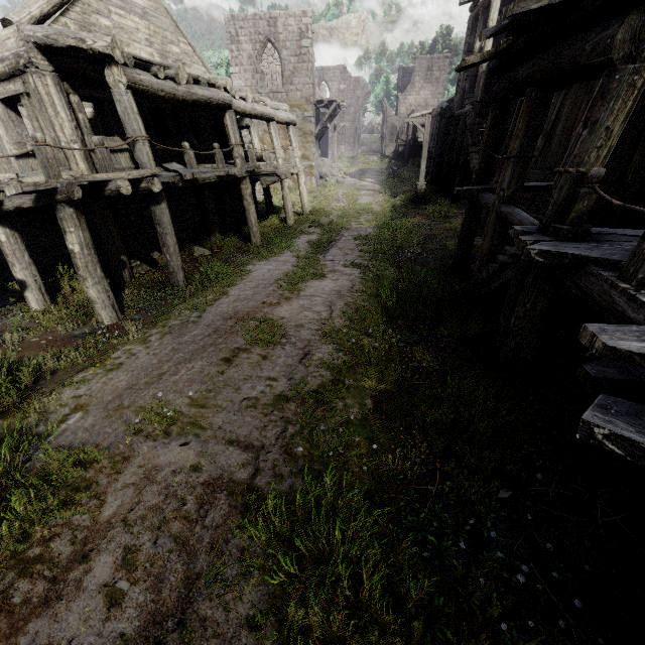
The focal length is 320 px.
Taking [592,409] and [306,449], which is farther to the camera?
[306,449]

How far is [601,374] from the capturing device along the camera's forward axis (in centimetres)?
248

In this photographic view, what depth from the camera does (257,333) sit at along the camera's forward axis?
6.18 meters

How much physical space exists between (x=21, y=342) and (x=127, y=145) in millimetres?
6596

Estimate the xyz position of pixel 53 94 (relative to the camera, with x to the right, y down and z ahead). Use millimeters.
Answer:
(-6350, -5397, 7625)

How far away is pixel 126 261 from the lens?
948 centimetres

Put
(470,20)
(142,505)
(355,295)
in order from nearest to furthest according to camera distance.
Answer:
(142,505)
(355,295)
(470,20)

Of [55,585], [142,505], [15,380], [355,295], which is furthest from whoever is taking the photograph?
[355,295]

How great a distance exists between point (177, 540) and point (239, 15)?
100ft

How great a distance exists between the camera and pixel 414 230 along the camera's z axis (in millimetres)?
14219

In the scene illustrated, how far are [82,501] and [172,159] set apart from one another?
1165 centimetres

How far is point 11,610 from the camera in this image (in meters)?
2.41

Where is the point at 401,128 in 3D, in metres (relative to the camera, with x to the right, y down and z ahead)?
(11.01, -27.00, 44.88)

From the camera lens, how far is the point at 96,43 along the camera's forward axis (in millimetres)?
6914

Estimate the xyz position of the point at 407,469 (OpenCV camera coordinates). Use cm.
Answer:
(92, 159, 349)

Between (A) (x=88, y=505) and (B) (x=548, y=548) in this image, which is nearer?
(B) (x=548, y=548)

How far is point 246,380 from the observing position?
484cm

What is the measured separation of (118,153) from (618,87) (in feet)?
36.9

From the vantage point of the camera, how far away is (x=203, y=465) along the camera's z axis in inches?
138

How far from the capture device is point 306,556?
252cm

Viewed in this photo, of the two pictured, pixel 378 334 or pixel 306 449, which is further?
pixel 378 334

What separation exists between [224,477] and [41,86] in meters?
9.90

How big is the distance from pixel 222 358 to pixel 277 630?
12.3 feet
